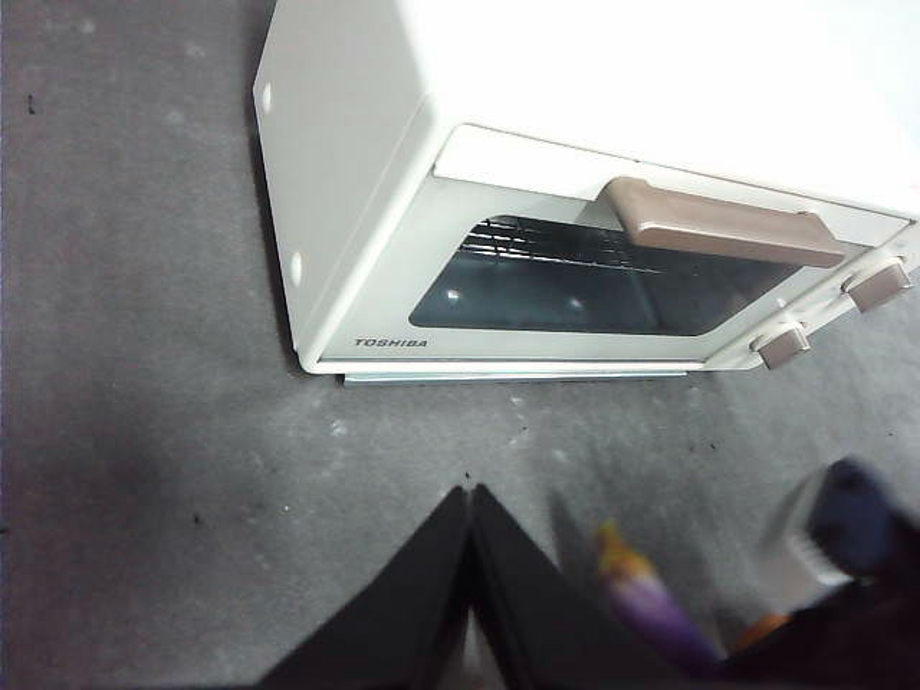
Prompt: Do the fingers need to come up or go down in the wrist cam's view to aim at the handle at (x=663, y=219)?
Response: Judging by the wrist camera, the tool tip reaches alignment with the handle by moving up.

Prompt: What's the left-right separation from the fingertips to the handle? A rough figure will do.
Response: Measured left/right from the fingertips, the handle sits 7 centimetres right.

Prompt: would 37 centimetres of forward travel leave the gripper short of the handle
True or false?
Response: False.

